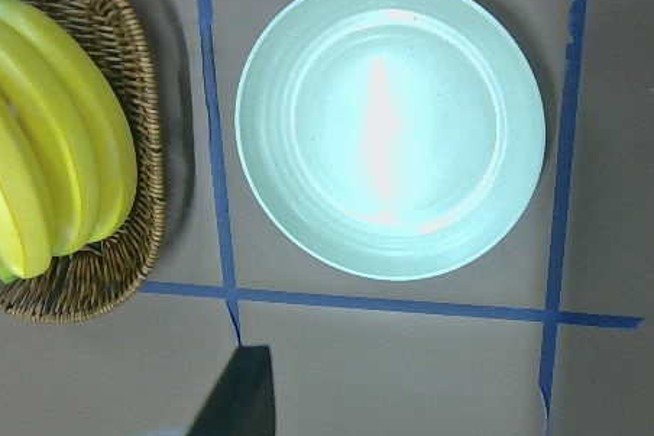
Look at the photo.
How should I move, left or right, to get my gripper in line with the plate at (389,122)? Left
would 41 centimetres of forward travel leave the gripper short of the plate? No
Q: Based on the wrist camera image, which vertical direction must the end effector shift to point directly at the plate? Up
